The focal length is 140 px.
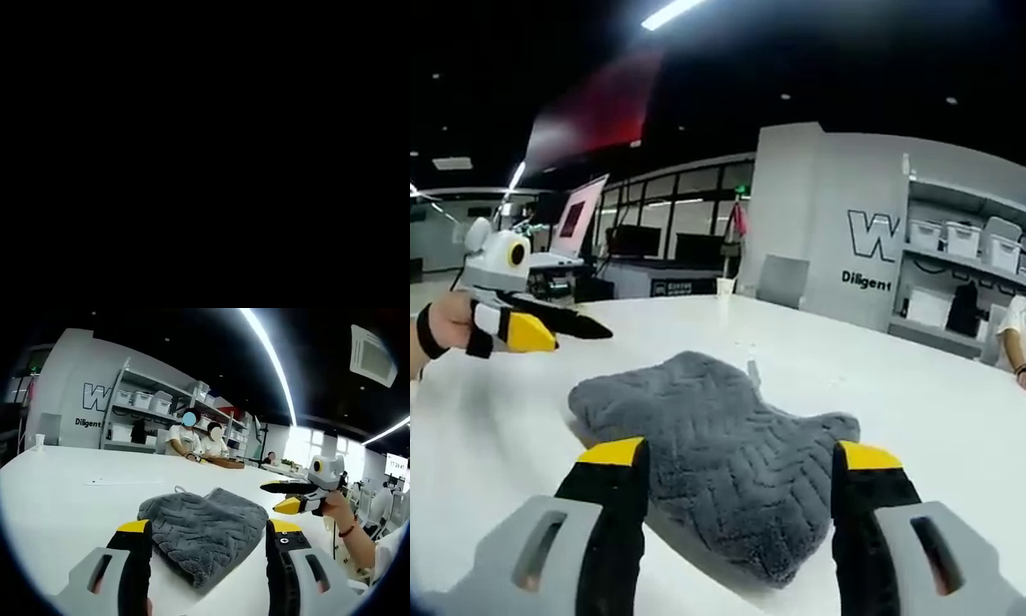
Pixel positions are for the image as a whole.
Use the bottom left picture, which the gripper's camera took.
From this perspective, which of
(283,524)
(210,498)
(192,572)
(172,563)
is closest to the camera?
(283,524)

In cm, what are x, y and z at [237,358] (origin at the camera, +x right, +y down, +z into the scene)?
(61.9, -211.5, 216.4)

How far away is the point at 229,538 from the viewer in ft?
0.546

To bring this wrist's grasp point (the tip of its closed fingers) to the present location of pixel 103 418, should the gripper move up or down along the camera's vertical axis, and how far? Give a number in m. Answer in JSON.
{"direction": "up", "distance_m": 0.836}

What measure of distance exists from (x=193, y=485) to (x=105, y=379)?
8.500ft

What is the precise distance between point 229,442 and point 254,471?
3.316 metres

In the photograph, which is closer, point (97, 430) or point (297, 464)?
point (97, 430)

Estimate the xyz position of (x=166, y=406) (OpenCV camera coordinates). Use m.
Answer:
(-0.696, -0.938, 2.135)

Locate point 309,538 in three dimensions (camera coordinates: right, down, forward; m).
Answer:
(0.276, 0.206, 0.245)

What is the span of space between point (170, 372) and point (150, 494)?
3.174 meters

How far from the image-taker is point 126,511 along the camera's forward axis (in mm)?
236

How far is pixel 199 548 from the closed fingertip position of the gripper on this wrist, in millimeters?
58

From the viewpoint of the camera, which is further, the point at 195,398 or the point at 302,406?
the point at 302,406

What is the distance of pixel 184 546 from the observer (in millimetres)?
141

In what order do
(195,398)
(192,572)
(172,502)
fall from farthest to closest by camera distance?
(195,398) → (172,502) → (192,572)

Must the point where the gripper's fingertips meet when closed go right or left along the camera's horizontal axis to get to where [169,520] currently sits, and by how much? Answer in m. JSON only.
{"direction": "left", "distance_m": 0.055}

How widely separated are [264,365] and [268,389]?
1.093 meters

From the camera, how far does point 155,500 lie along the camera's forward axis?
0.204m

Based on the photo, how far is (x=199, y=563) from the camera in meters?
0.116

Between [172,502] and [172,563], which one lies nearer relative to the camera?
[172,563]

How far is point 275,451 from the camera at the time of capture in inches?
206.23

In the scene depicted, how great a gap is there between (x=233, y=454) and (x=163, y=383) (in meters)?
3.356

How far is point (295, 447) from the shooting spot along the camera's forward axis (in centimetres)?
477.0

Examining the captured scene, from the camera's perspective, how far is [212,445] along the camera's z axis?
1885 millimetres

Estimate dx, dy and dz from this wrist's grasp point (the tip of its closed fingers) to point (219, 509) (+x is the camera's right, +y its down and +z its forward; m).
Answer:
(0.024, 0.036, 0.109)

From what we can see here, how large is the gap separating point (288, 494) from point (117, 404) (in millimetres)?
2136

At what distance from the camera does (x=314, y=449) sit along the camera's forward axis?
4.291 metres
